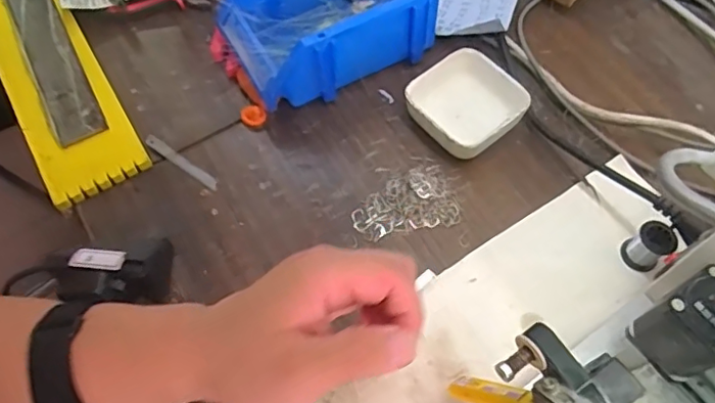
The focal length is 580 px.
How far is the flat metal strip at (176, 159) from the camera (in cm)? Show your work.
Edges: (146, 137), (216, 187)
Real span ≈ 7.4 cm
Span in the image = √((216 − 146)² + (187 − 137)²) = 86 px
Depth = focal length × real span ÷ span in the image = 580 × 7.4 ÷ 86 = 49.9 cm
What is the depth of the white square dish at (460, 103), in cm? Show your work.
Edges: (431, 66), (502, 137)
Real span ≈ 8.4 cm
Span in the image = √((502 − 431)² + (137 − 66)²) = 100 px
Depth = focal length × real span ÷ span in the image = 580 × 8.4 ÷ 100 = 48.7 cm
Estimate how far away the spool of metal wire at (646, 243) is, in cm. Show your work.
Edges: (625, 264), (671, 227)
Real span ≈ 4.3 cm
Span in the image = √((671 − 625)² + (264 − 227)²) = 59 px
Depth = focal length × real span ÷ span in the image = 580 × 4.3 ÷ 59 = 42.3 cm
